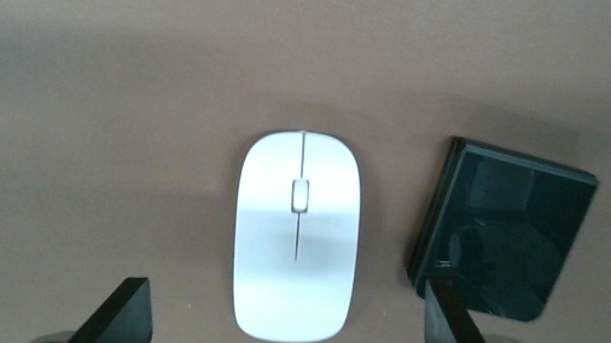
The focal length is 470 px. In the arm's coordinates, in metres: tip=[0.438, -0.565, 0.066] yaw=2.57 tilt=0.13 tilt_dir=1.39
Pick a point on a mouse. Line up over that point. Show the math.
Mouse: at (296, 236)
Where the gripper would land: (289, 247)
Error right in the picture ≈ 0.003 m
Error up in the picture ≈ 0.005 m
Picture right, in the arm's axes = (cos(yaw), sin(yaw)) = (cos(2.57), sin(2.57)) = (-0.841, 0.541)
Picture up, in the arm's axes = (-sin(yaw), cos(yaw)) = (-0.541, -0.841)
Move = error right * picture right + error up * picture up = 0.003 * (-0.841, 0.541) + 0.005 * (-0.541, -0.841) = (-0.005, -0.003) m
Goal = tip + move = (0.438, -0.565) + (-0.005, -0.003) = (0.433, -0.568) m
Distance to move = sqrt((-0.005)^2 + (-0.003)^2) = 0.006 m
Lined up before the move (within 0.02 m)? 0.006 < 0.02, so yes
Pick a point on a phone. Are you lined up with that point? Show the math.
Phone: at (505, 228)
Where the gripper would land: (289, 247)
Error right in the picture ≈ 0.102 m
Error up in the picture ≈ 0.001 m
Picture right, in the arm's axes = (cos(yaw), sin(yaw)) = (cos(2.57), sin(2.57)) = (-0.841, 0.541)
Picture up, in the arm's axes = (-sin(yaw), cos(yaw)) = (-0.541, -0.841)
Move = error right * picture right + error up * picture up = 0.102 * (-0.841, 0.541) + 0.001 * (-0.541, -0.841) = (-0.086, 0.054) m
Goal = tip + move = (0.438, -0.565) + (-0.086, 0.054) = (0.352, -0.511) m
Distance to move = sqrt((-0.086)^2 + 0.054^2) = 0.102 m
Lined up (within 0.02 m)? 0.102 >= 0.02, so no
